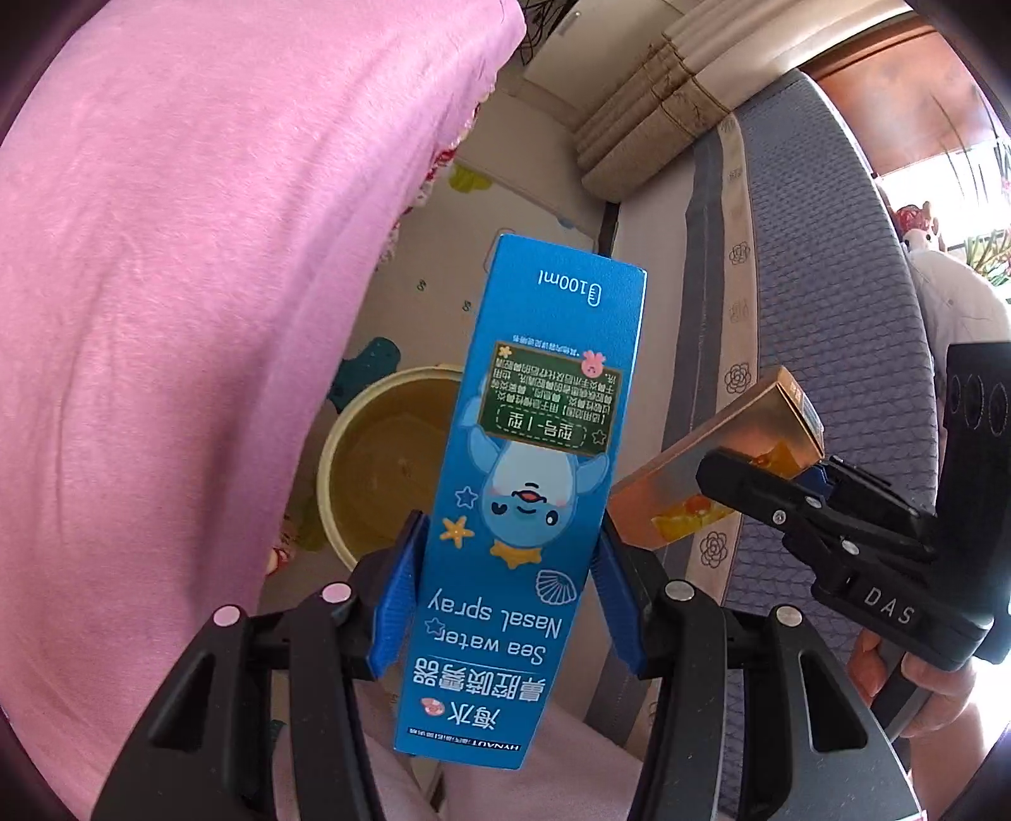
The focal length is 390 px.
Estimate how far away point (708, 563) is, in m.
0.35
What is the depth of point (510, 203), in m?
0.83
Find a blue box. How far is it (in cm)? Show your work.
Location: (535, 434)
Opposite edges: (437, 489), (600, 525)
Span in the image = √((600 - 437)² + (525 - 489)²) = 167 px
True span ≈ 4.4 cm
Distance = focal length × true span / span in the image = 390 × 4.4 / 167 = 10.3 cm
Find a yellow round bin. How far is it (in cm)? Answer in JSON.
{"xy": [380, 463], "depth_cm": 64.2}
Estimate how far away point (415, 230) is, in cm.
72.7
